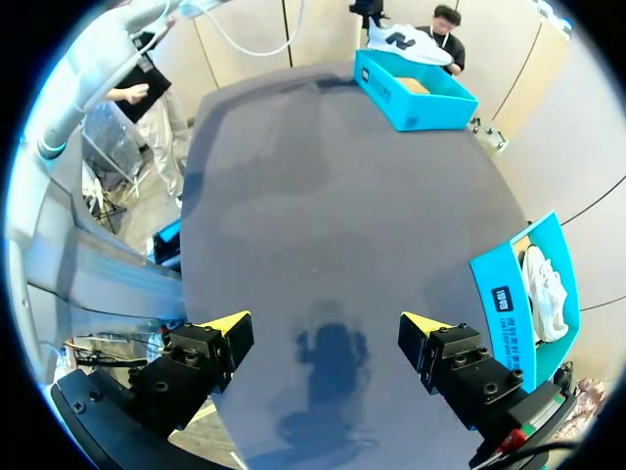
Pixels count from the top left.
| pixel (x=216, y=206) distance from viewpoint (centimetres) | 44.9 |
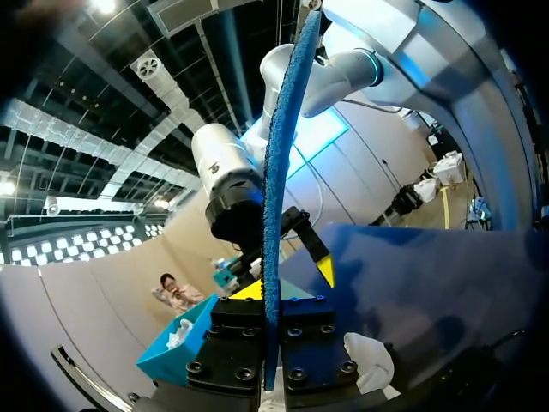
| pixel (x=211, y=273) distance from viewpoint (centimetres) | 241.6 |
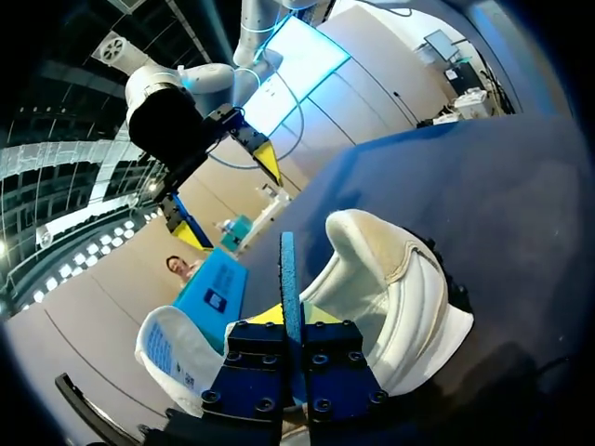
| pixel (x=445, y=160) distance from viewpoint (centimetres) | 22.8 |
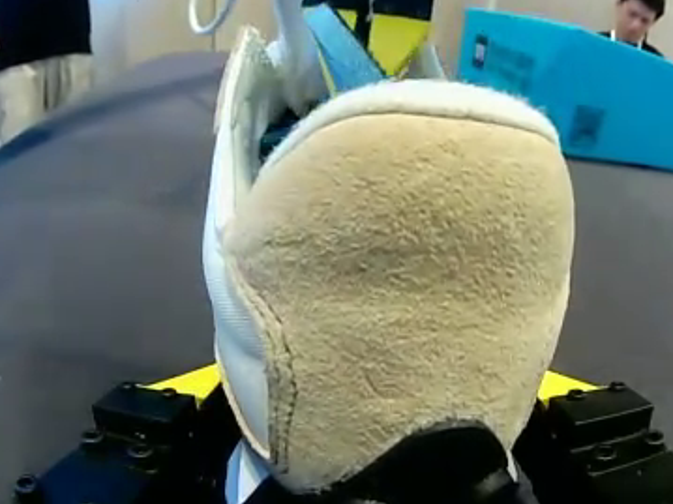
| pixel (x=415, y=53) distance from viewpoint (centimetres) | 11.9 |
